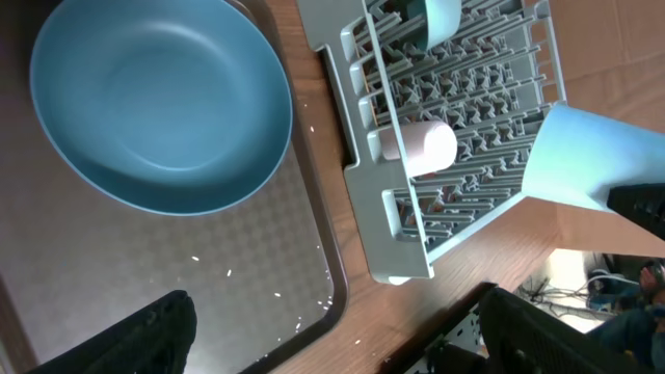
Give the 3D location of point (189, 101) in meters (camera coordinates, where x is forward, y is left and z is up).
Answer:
(0.331, 0.143, 0.085)

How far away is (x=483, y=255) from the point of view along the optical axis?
629 millimetres

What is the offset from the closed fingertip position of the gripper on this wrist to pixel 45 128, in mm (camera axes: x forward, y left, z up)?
(137, 201, 75)

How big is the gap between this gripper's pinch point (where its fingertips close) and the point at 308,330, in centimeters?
33.2

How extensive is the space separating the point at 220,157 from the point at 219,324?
169 mm

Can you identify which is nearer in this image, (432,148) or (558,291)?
(432,148)

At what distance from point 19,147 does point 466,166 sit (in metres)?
0.563

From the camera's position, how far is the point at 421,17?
0.415 metres

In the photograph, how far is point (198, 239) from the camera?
331mm

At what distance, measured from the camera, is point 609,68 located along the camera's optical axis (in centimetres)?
68.0

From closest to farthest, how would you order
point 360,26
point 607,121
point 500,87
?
point 607,121
point 360,26
point 500,87

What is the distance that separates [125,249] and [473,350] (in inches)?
20.66

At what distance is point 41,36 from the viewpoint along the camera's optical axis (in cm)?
23.1

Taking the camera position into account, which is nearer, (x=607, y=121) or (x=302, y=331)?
(x=607, y=121)

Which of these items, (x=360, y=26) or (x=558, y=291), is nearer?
(x=360, y=26)

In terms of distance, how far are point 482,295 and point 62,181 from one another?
0.623 m

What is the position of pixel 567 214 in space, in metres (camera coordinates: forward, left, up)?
(0.812, -0.565, -0.065)

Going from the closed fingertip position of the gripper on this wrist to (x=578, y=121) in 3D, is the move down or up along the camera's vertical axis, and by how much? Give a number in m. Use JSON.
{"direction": "up", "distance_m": 0.082}

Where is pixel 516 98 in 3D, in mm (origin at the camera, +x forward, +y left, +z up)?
(683, -371, 182)

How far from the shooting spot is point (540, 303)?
8.058ft

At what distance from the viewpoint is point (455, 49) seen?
0.573 meters

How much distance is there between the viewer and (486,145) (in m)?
0.633

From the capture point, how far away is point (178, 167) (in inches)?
12.69

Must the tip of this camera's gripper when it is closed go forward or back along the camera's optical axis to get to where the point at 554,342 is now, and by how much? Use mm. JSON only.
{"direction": "back", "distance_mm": 30}

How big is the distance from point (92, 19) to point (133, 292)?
9.04 inches

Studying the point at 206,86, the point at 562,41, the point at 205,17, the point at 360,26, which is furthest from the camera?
the point at 562,41

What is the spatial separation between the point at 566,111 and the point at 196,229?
1.094 feet
